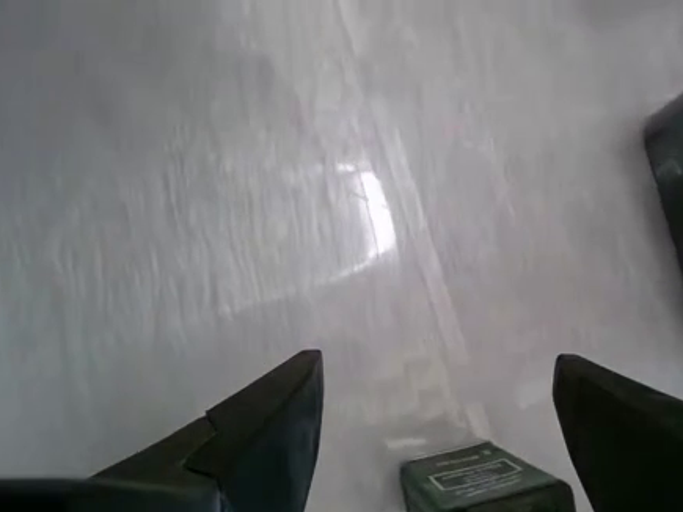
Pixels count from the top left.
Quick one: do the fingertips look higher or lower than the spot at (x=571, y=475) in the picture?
higher
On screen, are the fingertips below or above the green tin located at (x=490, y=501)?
above
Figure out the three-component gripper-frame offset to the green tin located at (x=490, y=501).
31 millimetres right, 106 millimetres down, 73 millimetres forward
